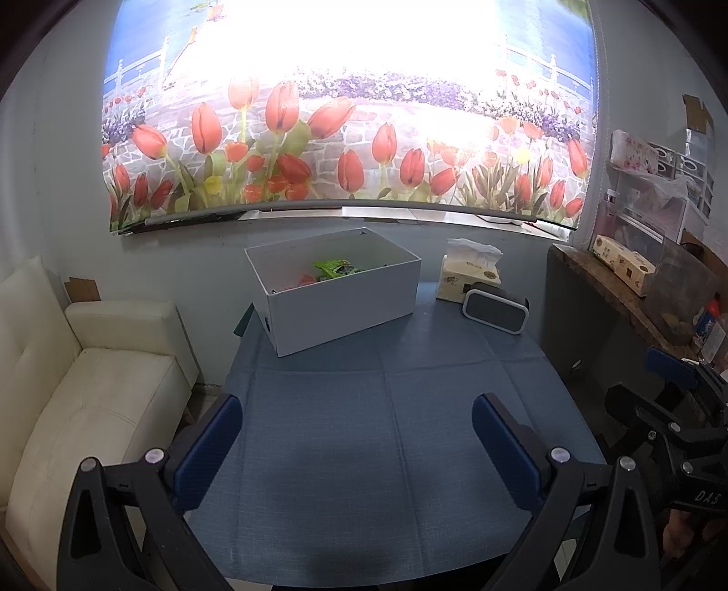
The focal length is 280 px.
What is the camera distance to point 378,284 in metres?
0.48

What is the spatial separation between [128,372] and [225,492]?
0.74 metres

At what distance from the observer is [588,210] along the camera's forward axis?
63.6 cm

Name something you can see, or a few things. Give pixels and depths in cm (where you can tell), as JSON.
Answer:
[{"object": "blue table", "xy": [377, 436], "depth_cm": 33.6}, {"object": "tissue box", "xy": [468, 277], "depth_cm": 56.3}, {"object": "wooden shelf", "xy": [624, 291]}, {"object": "white sofa", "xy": [91, 377]}, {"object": "dark speaker", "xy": [495, 312], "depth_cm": 51.9}, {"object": "green snack packet", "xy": [335, 268], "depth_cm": 56.7}]

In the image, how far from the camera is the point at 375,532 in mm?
232

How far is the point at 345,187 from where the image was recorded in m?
0.60

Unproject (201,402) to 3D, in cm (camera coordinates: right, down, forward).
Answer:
(-67.1, 37.6, 101.1)

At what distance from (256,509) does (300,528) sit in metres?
0.06

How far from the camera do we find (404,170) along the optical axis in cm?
58.7

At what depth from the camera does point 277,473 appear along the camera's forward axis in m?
0.28

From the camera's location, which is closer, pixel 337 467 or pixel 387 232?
pixel 337 467

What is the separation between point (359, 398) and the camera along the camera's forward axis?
387mm

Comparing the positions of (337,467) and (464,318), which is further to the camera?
(464,318)

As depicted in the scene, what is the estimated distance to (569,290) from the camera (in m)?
0.84

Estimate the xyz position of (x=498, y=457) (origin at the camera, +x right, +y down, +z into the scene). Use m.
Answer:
(0.050, 0.052, 0.083)

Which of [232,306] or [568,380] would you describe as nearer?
[232,306]

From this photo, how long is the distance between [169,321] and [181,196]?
1.333 ft

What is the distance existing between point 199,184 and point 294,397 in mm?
558
